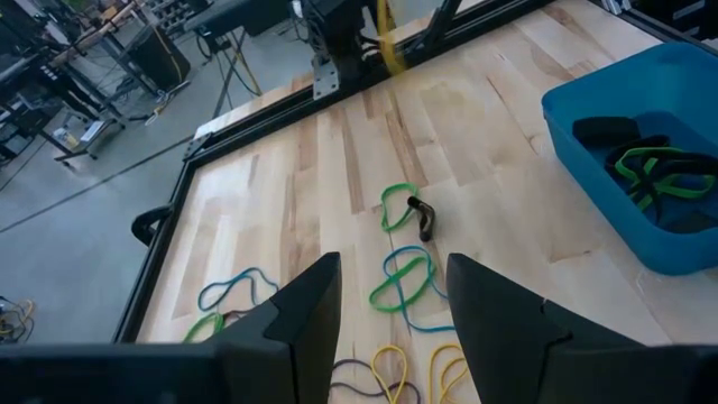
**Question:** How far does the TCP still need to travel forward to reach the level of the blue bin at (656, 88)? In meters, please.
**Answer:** Approx. 0.268 m.

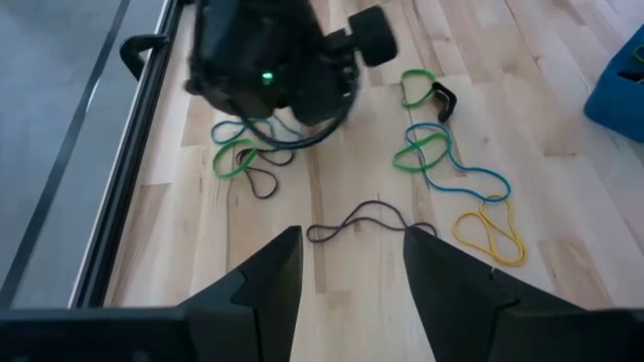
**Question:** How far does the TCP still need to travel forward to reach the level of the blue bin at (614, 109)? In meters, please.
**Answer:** Approx. 0.253 m.

